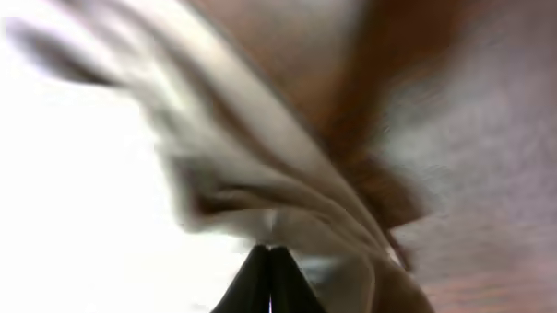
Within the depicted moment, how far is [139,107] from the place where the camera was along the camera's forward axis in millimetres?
80

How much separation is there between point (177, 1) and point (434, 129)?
0.061 meters

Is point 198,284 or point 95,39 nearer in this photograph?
point 95,39

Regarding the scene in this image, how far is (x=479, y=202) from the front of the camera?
76 mm

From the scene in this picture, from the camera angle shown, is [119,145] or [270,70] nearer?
[270,70]

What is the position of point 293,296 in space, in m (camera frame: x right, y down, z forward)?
(0.003, 0.029, 0.061)

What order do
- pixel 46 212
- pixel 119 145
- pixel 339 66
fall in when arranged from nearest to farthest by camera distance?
1. pixel 339 66
2. pixel 119 145
3. pixel 46 212

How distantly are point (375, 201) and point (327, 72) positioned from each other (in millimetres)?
40

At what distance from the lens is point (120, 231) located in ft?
0.413

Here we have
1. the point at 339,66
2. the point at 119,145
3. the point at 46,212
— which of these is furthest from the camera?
the point at 46,212

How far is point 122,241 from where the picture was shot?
131mm

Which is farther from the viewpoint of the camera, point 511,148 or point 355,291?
point 355,291

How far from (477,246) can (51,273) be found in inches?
8.36

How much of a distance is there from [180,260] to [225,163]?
0.067 metres

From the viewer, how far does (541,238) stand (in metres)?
0.080

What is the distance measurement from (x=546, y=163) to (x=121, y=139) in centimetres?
10.8

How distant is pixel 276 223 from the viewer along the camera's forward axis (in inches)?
3.69

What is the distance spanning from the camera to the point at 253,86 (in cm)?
6.9

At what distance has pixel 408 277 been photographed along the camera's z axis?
0.103 meters

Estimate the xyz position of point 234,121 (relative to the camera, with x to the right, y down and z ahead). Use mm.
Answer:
(-11, -9, 76)

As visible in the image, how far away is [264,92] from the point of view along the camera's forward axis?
0.069 m

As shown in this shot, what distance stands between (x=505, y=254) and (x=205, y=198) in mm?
90

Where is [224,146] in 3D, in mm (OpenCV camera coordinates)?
(-15, -3, 82)
